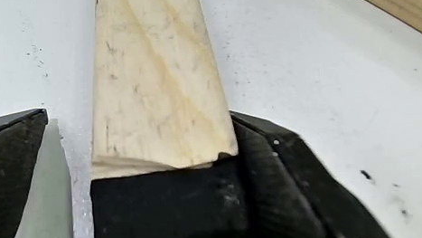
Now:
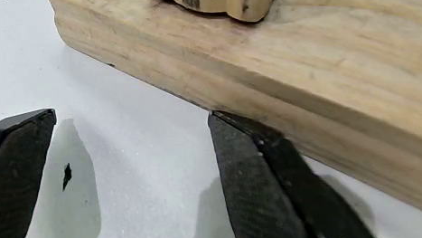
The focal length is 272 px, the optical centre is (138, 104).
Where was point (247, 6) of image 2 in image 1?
out of view
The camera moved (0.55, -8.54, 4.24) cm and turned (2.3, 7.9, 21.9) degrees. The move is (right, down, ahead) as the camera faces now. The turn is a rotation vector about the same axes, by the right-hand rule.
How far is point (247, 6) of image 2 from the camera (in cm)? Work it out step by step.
Match in image 1: out of view, so can't triangulate
Depth ~ 8.0 cm
